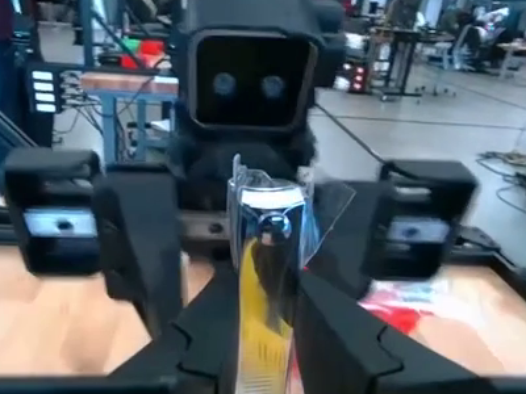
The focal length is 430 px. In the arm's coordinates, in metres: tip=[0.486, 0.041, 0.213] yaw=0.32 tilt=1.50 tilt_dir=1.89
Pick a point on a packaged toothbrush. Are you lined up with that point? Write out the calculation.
Packaged toothbrush: at (262, 285)
Going straight down, the gripper lands at: (269, 289)
Gap right in the image ≈ -0.003 m
Gap up in the image ≈ -0.007 m
Image right, in the arm's axes = (cos(yaw), sin(yaw)) = (cos(0.32), sin(0.32)) = (0.949, 0.315)
Image up, in the arm's axes = (-sin(yaw), cos(yaw)) = (-0.315, 0.949)
Move = gap right × image right + gap up × image up = -0.003 × (0.949, 0.315) + (-0.007) × (-0.315, 0.949) = (-0.001, -0.008) m
New position = tip + move = (0.486, 0.041) + (-0.001, -0.008) = (0.485, 0.033) m
Distance to move = √((-0.001)² + (-0.008)²) = 0.008 m
Lined up (within 0.02 m)? 0.008 < 0.02, so yes
